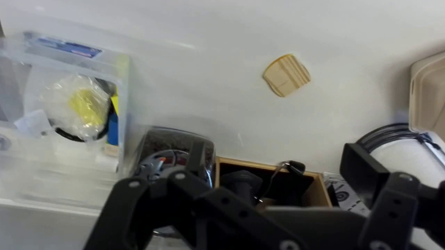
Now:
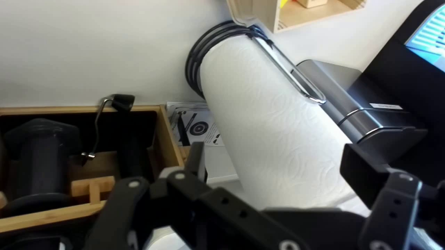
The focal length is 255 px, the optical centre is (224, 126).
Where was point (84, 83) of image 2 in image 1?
[275, 150]
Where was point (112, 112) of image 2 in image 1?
[285, 172]
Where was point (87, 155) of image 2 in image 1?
[258, 199]
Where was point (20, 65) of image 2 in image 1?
[246, 136]
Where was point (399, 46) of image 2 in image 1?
out of view
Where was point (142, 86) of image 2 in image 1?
[309, 158]
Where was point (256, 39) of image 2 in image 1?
[426, 143]
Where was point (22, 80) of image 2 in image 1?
[242, 144]
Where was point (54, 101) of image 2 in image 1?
[251, 158]
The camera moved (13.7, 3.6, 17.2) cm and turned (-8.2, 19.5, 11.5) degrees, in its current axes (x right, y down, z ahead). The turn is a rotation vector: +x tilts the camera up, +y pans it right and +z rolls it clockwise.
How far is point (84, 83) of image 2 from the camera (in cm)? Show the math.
Match in image 1: (275, 150)
Lens distortion: small
Without the rotation = (275, 150) rotated by (8.2, -19.5, -11.5) degrees = (188, 111)
Disparity in x = 188 - 84 = 104 px
Pixels from centre = 188 - 224 = -36 px
Depth = (focal length * move right - pixels from centre * move ahead) / disparity = (255 * 13.7 - (-36) * 17.2) / 104 = (3493.5 - (-619.2)) / 104 = 4112.7 / 104 = 39.5 cm
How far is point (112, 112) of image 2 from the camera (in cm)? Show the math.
Match in image 1: (285, 172)
Lens distortion: small
Without the rotation = (285, 172) rotated by (8.2, -19.5, -11.5) degrees = (201, 130)
Disparity in x = 201 - 112 = 89 px
Pixels from centre = 201 - 224 = -23 px
Depth = (focal length * move right - pixels from centre * move ahead) / disparity = (255 * 13.7 - (-23) * 17.2) / 89 = (3493.5 - (-395.6)) / 89 = 3889.1 / 89 = 43.7 cm
